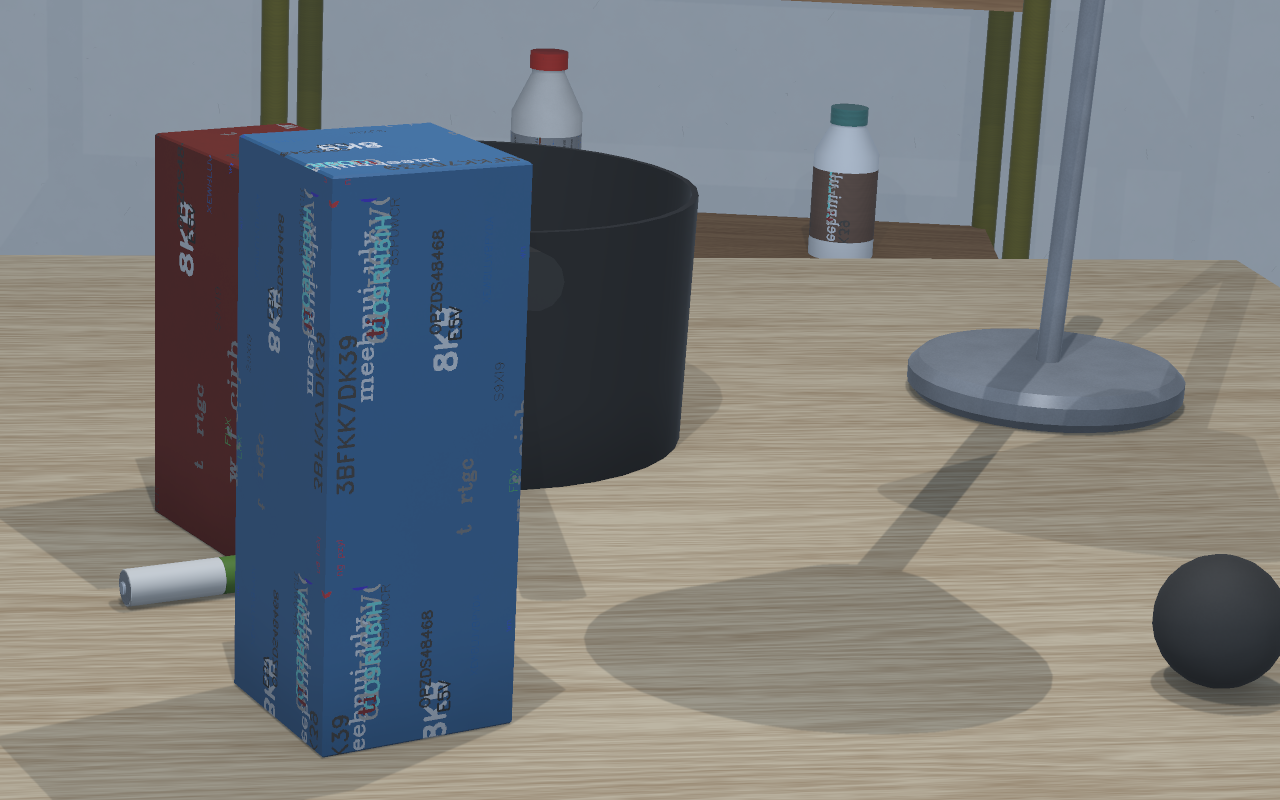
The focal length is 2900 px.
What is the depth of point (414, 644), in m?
0.975
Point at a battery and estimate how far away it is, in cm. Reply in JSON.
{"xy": [177, 581], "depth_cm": 109.8}
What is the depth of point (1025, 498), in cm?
128.0
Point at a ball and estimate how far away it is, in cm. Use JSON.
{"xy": [1218, 621], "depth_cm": 104.2}
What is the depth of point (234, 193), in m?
1.110
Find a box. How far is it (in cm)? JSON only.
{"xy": [379, 430], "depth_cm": 94.6}
